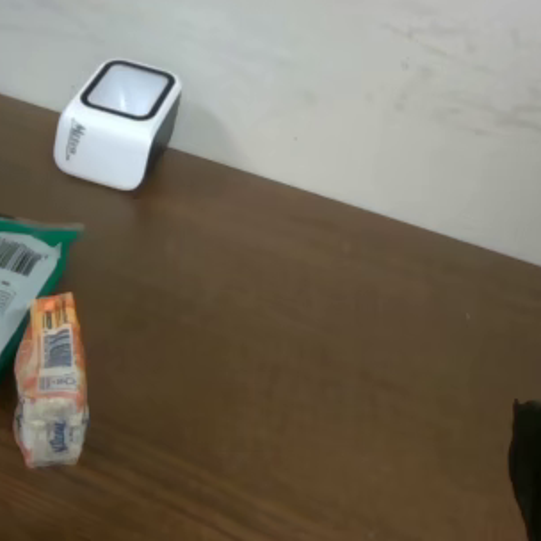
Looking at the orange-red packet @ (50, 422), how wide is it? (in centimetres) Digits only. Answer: 3.1
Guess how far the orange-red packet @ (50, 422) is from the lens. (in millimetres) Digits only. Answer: 261
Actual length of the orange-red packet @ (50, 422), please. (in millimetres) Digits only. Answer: 82
